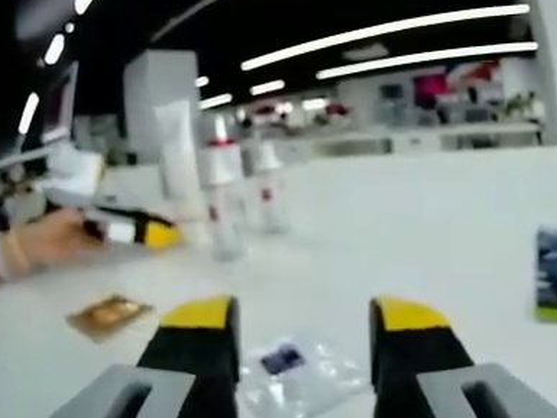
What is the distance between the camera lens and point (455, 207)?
0.373 metres

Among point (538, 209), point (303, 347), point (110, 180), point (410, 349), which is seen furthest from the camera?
point (110, 180)

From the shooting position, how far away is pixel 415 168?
27.33 inches

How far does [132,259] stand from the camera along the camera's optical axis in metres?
0.367

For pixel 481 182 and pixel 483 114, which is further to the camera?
pixel 483 114

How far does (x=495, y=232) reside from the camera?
10.52 inches

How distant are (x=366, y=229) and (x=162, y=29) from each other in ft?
14.869

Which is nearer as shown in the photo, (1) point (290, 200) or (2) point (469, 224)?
(2) point (469, 224)

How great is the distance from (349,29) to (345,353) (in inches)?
192.28

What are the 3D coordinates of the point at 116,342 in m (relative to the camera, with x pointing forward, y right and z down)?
(0.193, -0.122, 0.103)

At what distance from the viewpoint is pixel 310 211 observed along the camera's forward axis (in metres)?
0.481

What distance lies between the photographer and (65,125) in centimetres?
73.7

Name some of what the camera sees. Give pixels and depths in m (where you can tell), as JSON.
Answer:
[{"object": "white table", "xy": [456, 210], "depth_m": 0.359}, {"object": "clear sachet", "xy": [297, 381]}, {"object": "tube", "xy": [178, 159], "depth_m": 0.375}]

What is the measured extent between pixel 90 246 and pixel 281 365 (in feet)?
1.064

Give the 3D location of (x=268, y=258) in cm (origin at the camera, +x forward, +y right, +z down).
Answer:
(32.6, -1.1, 5.3)

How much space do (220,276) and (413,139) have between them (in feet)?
7.501

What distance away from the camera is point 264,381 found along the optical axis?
152 mm

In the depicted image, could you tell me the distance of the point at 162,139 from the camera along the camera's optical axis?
38.5cm
